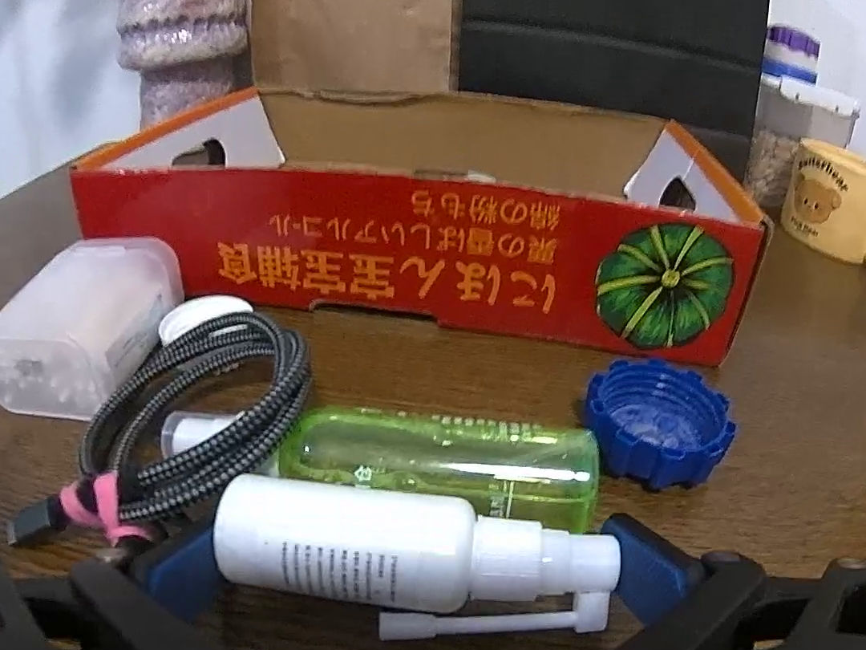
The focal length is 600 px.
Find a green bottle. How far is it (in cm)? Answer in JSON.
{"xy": [530, 472], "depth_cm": 15.9}
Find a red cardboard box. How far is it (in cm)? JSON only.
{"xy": [495, 214], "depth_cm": 23.2}
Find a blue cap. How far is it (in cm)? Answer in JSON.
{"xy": [655, 417], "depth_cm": 20.2}
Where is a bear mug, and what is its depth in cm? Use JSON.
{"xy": [838, 204], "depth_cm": 36.9}
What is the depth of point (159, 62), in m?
0.467
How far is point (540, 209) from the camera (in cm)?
22.6
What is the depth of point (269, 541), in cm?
12.2
